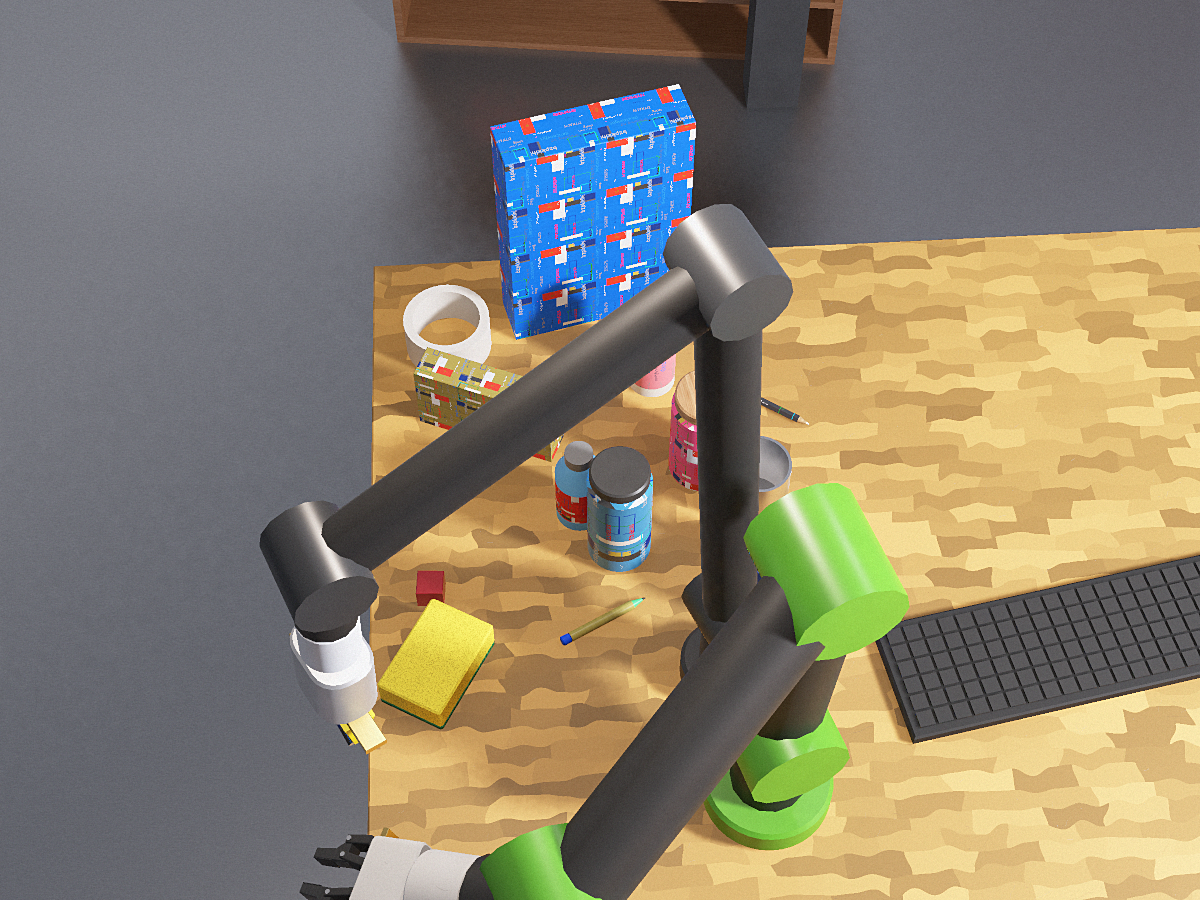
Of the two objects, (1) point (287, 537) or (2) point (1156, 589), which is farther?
(2) point (1156, 589)

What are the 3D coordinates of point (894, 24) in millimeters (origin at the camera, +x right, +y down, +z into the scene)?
(561, -811, 3534)

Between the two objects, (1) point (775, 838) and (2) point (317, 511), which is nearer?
(2) point (317, 511)

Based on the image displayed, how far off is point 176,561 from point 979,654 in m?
1.443

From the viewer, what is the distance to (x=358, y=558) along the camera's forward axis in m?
1.364

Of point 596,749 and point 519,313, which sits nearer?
point 596,749

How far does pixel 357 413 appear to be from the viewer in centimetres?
303.6

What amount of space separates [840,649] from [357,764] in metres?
1.364

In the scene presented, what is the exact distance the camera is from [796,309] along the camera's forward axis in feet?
7.066

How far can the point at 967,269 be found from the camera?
7.173 feet

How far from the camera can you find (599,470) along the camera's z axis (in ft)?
6.076

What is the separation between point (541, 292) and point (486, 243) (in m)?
1.186

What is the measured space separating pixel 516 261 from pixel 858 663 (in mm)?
564

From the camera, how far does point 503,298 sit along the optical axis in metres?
2.145

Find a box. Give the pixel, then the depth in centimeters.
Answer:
(589,205), 197.5 centimeters

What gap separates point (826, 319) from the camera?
7.039 feet

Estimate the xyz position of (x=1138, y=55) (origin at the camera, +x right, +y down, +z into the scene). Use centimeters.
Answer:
(101.2, -74.2, 348.7)

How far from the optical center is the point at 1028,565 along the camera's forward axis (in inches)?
77.30
